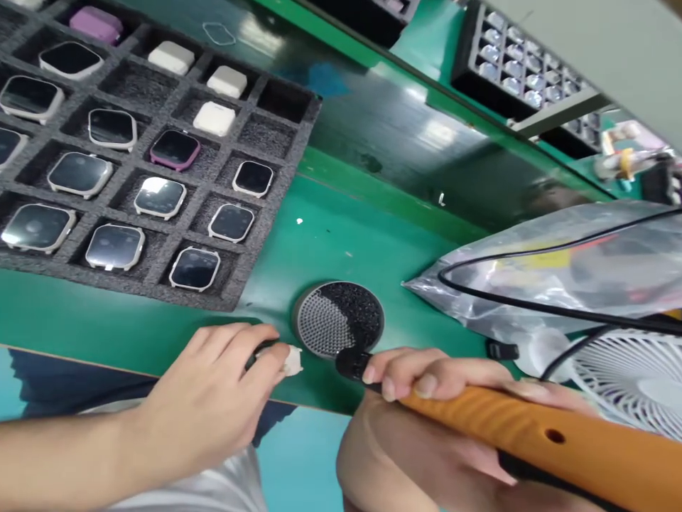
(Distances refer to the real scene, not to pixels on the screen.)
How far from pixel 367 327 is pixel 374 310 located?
0.03m

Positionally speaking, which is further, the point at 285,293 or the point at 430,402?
the point at 285,293

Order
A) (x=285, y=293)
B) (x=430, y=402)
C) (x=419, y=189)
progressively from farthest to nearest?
(x=419, y=189)
(x=285, y=293)
(x=430, y=402)

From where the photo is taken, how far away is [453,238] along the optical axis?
1.487 feet

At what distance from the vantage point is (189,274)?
0.17m

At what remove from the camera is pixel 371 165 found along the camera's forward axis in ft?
1.25

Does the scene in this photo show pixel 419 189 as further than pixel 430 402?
Yes

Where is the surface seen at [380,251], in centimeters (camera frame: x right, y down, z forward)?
(5.0, -0.8, 35.4)

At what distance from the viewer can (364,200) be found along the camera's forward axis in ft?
1.17

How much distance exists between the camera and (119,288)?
0.14 m

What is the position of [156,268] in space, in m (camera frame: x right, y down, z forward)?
(-0.153, 0.015, 0.154)

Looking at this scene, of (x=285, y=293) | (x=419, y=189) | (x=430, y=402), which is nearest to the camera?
(x=430, y=402)

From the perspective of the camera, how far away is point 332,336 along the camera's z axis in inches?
10.95

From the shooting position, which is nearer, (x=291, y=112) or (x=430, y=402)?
(x=430, y=402)

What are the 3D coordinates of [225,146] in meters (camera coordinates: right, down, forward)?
(-0.116, -0.150, 0.203)

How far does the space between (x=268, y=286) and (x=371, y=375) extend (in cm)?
14.1

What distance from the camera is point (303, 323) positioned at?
26.0 cm

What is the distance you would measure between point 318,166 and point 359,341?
0.31 m

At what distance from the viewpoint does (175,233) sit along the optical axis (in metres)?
0.17

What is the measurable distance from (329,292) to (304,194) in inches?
6.66

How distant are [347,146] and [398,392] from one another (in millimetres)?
391

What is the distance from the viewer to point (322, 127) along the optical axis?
34.0 centimetres

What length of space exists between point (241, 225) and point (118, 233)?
4.28 inches
